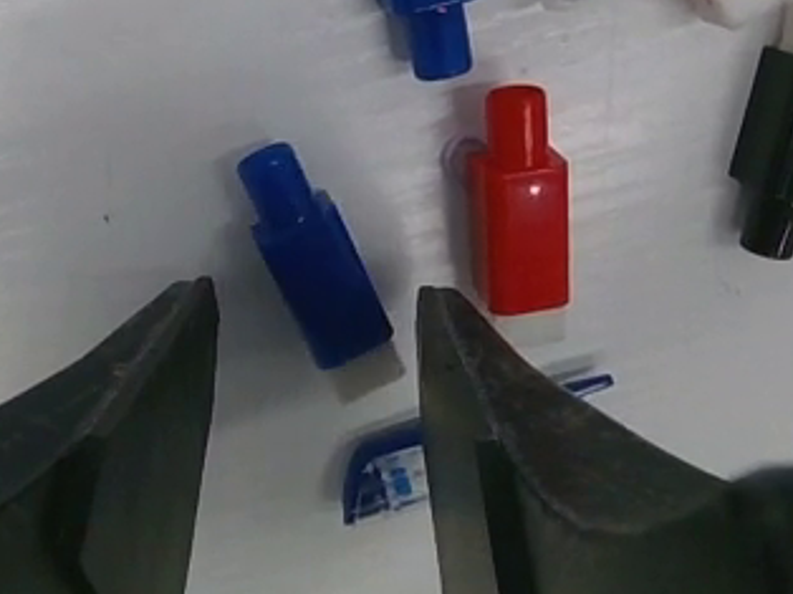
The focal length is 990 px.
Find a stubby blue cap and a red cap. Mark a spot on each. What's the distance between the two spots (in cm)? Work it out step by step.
Stubby blue cap: at (304, 241), depth ≈ 14.4 cm
Red cap: at (516, 173), depth ≈ 14.5 cm
Difference across the image ≈ 3.3 cm
Depth difference = 14.5 - 14.4 = 0.1 cm
Total distance = √(difference across the image² + depth difference²) = √(3.3² + 0.1²) = 3.3 cm
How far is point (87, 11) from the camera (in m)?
0.14
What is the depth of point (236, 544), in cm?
16.8
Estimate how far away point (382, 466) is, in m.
0.17
